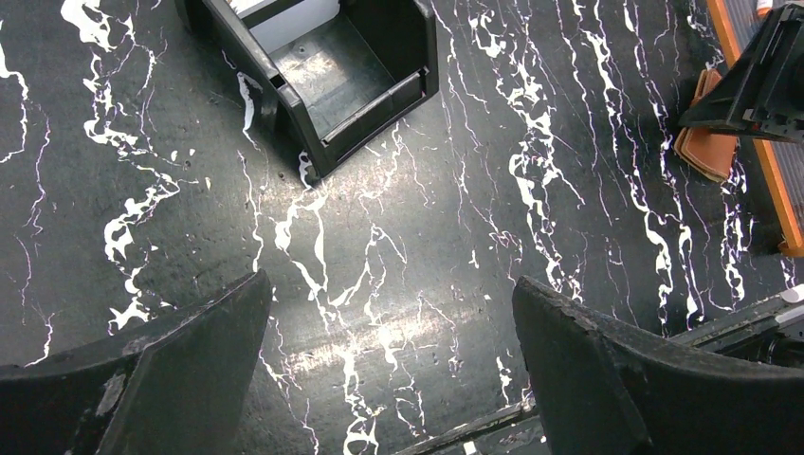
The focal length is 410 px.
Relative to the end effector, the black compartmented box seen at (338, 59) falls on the left.
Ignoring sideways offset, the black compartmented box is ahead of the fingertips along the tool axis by 23.2 cm.
